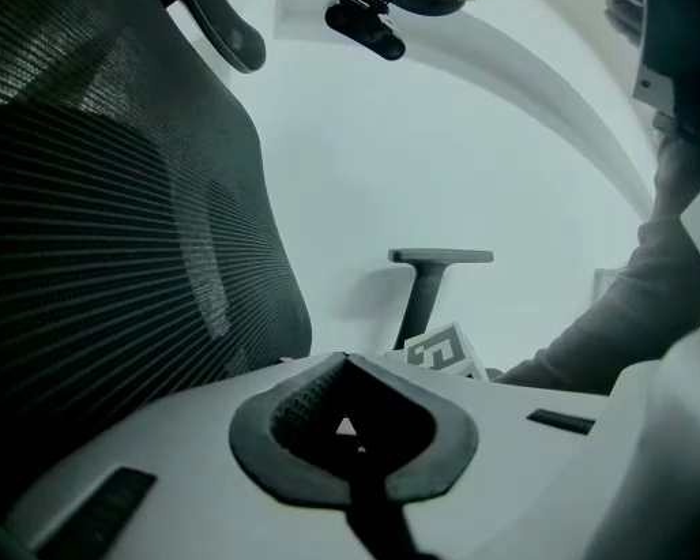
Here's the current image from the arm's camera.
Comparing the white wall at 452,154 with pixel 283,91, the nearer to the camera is pixel 283,91.
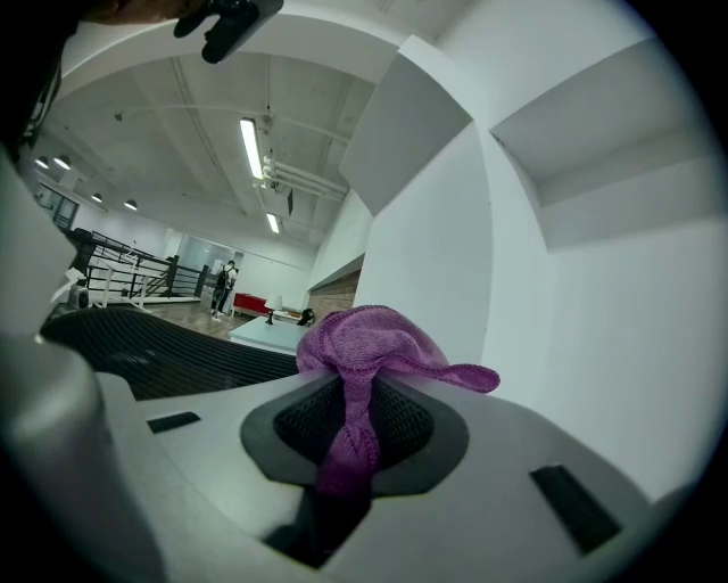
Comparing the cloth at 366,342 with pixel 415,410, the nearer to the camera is pixel 415,410.
